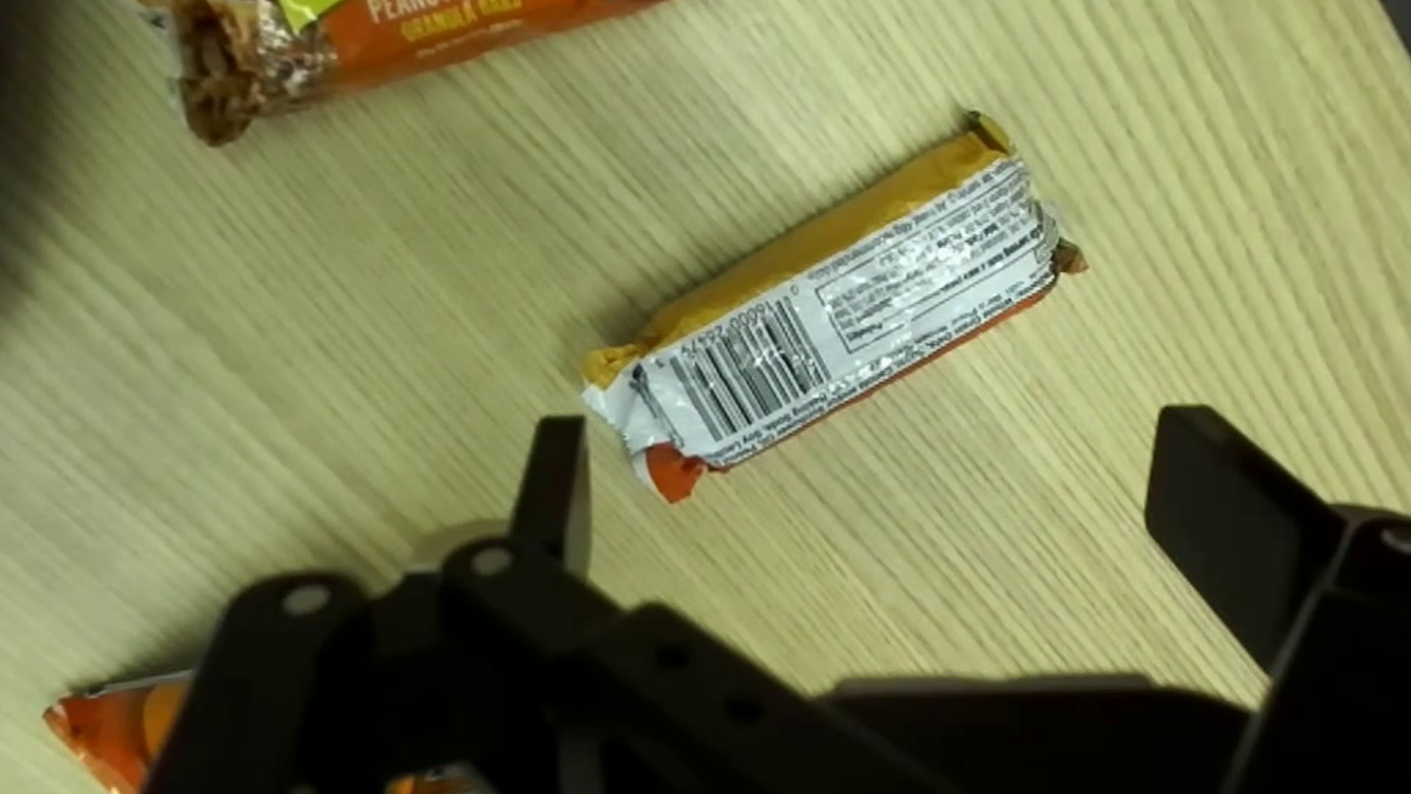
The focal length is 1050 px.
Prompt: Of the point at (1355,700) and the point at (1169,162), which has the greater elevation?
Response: The point at (1355,700).

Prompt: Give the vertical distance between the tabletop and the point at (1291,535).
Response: 0.155 metres.

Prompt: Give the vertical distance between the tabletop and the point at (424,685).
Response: 0.160 metres.

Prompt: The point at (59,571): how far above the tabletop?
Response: 0.000 metres.

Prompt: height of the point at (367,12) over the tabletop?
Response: 0.029 metres.

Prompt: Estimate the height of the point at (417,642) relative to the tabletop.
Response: 0.159 metres.

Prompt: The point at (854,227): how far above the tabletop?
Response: 0.018 metres.

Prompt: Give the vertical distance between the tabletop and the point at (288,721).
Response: 0.177 metres.

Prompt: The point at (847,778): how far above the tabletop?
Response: 0.195 metres.

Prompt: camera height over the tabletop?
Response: 0.255 metres.

